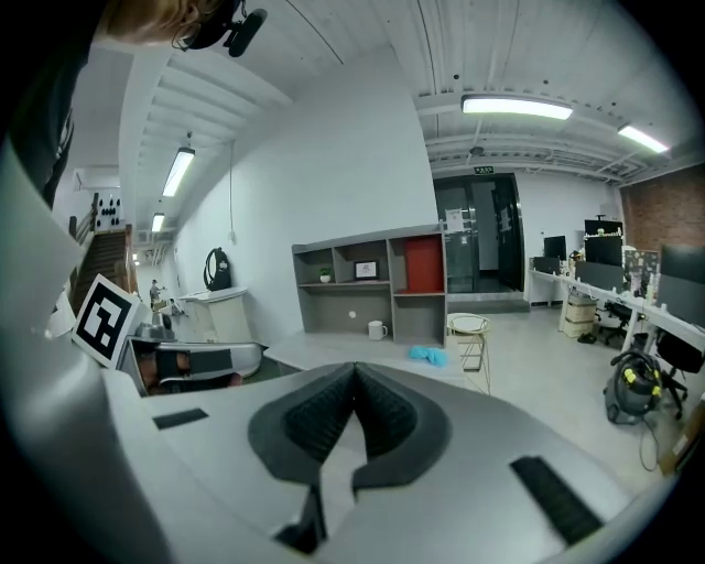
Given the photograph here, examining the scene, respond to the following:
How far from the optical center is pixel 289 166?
112.0 centimetres

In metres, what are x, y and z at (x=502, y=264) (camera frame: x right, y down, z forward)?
(3.264, -0.357, 2.988)

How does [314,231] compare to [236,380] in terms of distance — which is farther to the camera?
[314,231]

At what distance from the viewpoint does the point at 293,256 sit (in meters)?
1.05

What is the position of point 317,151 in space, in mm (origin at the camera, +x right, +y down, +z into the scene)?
(-275, -925, 995)

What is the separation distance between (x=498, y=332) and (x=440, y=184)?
302.5cm

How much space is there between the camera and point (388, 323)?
0.99m

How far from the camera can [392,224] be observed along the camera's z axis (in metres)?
0.88

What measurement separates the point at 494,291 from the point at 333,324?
144.74 inches

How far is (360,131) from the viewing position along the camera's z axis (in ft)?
2.80

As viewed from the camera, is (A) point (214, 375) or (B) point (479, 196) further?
(B) point (479, 196)

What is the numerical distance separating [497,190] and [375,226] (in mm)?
3789

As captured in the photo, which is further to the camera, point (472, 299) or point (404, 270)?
point (472, 299)

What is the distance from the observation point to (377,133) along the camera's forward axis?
0.82 meters

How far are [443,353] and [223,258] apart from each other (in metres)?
2.25

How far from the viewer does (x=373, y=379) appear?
93mm

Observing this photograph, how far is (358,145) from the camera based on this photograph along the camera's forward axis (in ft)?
2.88

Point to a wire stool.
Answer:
(467, 327)
